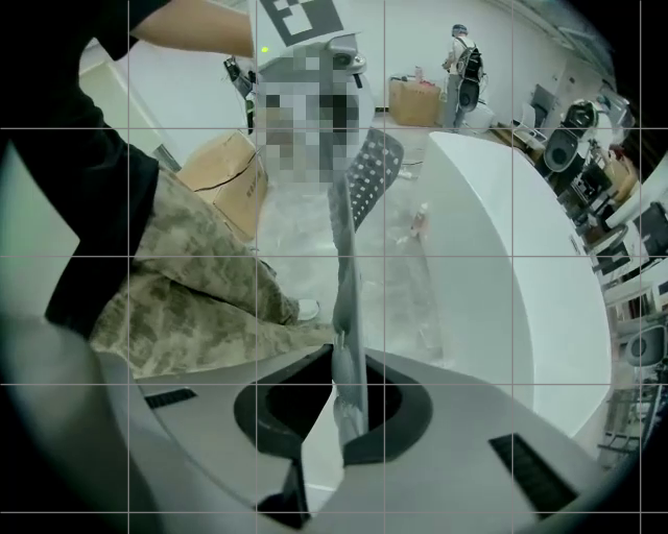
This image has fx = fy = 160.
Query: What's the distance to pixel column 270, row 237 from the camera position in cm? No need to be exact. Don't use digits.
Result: one hundred nineteen centimetres
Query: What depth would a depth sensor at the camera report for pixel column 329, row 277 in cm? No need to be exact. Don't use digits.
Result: ninety-eight centimetres
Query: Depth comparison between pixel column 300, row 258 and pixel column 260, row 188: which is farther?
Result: pixel column 260, row 188
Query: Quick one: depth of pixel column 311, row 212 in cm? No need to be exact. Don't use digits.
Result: one hundred twenty-five centimetres
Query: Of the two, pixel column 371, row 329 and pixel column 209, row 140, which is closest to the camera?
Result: pixel column 371, row 329
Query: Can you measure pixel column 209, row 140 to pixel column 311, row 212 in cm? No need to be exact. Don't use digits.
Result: one hundred twenty-five centimetres
